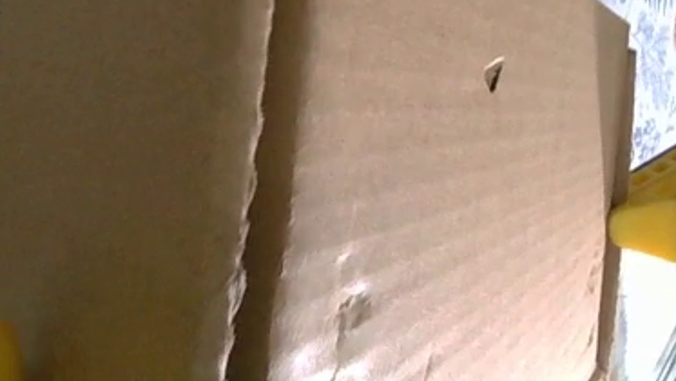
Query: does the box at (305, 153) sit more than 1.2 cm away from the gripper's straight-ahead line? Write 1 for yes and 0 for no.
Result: 1
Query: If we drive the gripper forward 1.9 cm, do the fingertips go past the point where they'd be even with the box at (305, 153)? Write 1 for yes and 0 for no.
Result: 1
